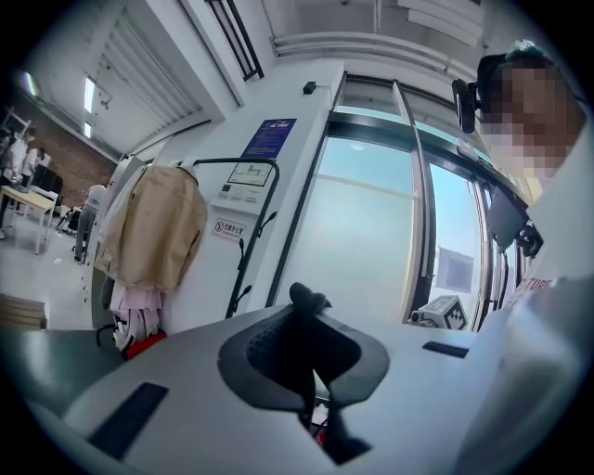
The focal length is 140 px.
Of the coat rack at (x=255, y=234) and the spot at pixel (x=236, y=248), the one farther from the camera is the spot at pixel (x=236, y=248).
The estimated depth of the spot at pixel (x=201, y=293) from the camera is 75.5 centimeters.
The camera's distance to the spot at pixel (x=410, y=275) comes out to 82.6 centimeters.
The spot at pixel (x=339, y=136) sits 130.2 centimeters from the camera.
